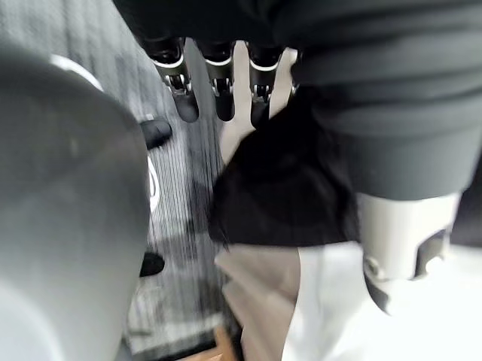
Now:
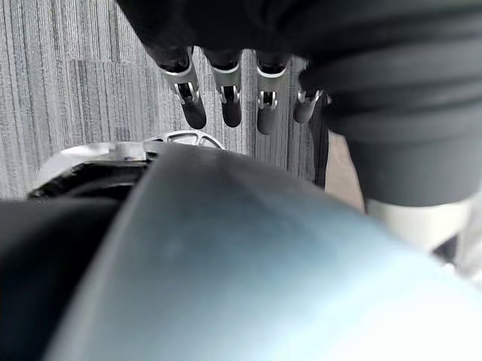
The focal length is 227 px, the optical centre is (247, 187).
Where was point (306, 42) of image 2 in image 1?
on the gripper
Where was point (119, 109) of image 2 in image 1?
hidden
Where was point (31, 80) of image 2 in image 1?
out of view
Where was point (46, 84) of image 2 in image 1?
out of view
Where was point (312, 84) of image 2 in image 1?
on the gripper
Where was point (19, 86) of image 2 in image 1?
out of view
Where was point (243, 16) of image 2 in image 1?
on the gripper
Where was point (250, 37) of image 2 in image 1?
on the gripper
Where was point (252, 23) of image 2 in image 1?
on the gripper
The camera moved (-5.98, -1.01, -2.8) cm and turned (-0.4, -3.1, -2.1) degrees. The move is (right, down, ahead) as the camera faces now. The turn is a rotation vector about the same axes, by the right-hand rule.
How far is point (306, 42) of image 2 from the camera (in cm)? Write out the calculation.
Same point in image 1: it moves with the camera, so can't triangulate
Depth ~ 5.3 cm
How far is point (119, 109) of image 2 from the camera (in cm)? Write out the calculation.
Same point in image 1: hidden, so can't triangulate
Depth ~ 57.0 cm
